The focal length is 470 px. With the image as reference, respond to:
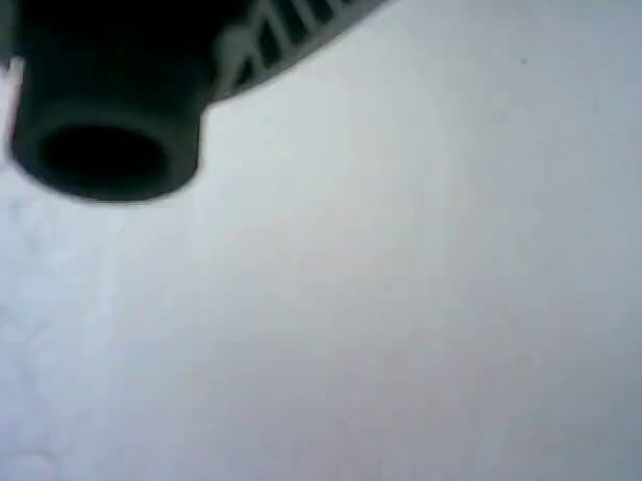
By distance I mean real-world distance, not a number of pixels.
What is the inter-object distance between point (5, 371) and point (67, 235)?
7.8 centimetres

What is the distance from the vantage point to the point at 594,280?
0.228 meters

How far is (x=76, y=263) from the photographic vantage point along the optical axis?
237 mm

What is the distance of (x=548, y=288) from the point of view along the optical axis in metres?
0.229

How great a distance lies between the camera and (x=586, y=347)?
0.756 feet

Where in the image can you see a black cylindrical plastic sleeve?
(106,137)

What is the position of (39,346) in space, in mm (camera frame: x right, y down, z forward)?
(-142, 53, 242)

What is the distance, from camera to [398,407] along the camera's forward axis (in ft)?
0.777

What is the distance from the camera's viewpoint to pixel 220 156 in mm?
230

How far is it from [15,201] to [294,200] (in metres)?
0.137

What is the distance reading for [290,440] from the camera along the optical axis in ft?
0.790

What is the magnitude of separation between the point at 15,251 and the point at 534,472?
0.283 meters

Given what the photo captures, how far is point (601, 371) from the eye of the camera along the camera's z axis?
0.758 ft

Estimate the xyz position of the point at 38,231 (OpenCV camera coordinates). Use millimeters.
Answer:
(-139, -4, 237)

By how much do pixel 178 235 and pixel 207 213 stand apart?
0.060ft
